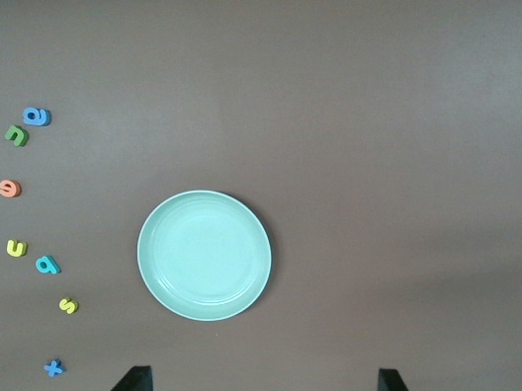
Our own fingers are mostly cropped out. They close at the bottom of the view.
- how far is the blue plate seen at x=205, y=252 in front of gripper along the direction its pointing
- 42.0 cm along the approach axis.
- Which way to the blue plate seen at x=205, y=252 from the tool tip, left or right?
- My answer: left.
